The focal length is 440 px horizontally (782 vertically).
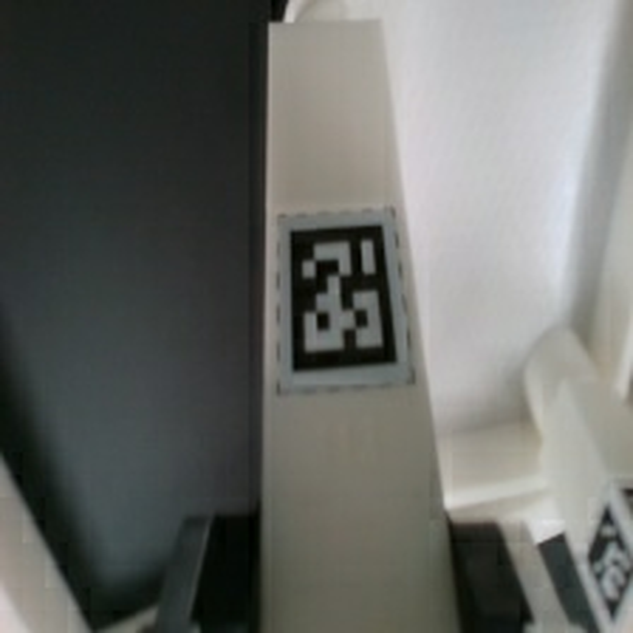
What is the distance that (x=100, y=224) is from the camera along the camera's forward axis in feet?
0.70

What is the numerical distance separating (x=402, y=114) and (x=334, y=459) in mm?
146

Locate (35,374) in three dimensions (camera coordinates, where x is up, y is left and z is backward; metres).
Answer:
(-0.019, 0.151, -0.236)

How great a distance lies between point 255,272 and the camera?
228 mm

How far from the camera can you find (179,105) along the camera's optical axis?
7.82 inches

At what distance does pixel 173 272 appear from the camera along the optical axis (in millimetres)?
224

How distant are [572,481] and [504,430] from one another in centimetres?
4.8

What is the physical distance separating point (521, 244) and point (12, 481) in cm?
28.9

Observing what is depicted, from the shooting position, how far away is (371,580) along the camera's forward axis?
71mm

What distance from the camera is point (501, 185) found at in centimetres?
21.6

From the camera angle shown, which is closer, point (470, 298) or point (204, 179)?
point (204, 179)

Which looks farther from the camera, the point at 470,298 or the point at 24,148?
the point at 470,298

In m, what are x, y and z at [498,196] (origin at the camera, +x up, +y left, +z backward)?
(0.032, -0.086, -0.218)

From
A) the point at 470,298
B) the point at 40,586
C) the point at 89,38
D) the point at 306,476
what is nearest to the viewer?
the point at 306,476

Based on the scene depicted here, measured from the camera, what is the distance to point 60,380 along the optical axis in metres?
0.24

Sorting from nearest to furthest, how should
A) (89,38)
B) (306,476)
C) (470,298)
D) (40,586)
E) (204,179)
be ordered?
(306,476)
(89,38)
(204,179)
(470,298)
(40,586)

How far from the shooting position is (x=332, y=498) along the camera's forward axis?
0.07 m

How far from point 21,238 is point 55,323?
0.03 m

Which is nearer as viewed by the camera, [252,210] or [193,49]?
[193,49]

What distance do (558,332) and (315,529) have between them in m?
0.21

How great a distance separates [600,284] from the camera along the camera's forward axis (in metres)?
0.23

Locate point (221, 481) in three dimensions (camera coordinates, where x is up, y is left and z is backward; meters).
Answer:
(-0.058, 0.060, -0.271)

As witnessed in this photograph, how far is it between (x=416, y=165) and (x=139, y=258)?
5.38 inches
